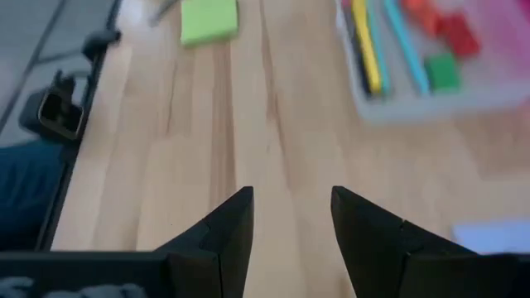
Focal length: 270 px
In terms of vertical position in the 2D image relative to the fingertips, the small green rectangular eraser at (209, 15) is further up.
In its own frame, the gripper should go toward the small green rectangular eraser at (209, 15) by 9 cm left and 10 cm up.
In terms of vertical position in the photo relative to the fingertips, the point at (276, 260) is further down.
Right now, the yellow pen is 23 cm from the gripper tips.
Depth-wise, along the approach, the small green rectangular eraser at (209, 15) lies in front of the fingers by 29 cm.
